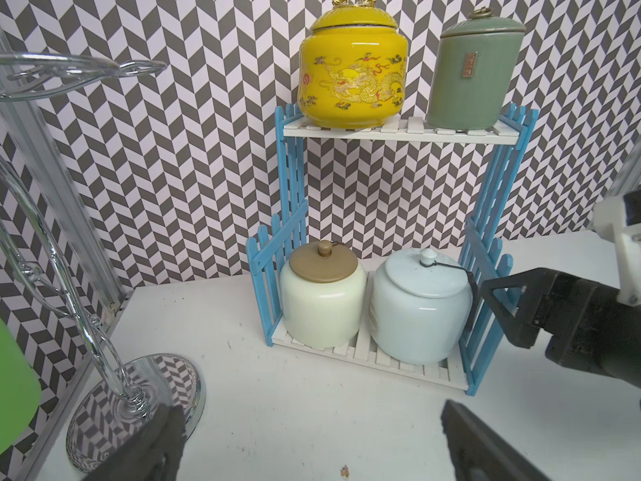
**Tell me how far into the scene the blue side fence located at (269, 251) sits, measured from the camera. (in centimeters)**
37.6 cm, roughly.

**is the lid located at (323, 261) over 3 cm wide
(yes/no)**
yes

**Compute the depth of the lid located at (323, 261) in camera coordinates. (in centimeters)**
I'd estimate 38.8 cm.

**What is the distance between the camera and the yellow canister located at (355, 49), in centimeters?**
Approximately 25.8 cm.

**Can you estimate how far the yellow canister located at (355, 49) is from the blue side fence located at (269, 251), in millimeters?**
Approximately 236 mm.

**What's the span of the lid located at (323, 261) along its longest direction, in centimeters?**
9.9 cm or so.

